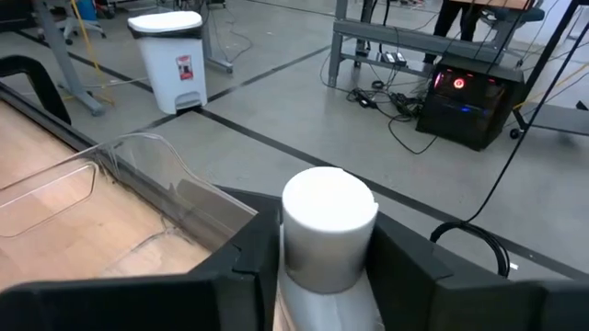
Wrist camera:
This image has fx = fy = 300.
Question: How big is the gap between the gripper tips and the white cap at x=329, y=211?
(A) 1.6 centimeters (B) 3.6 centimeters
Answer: (B)

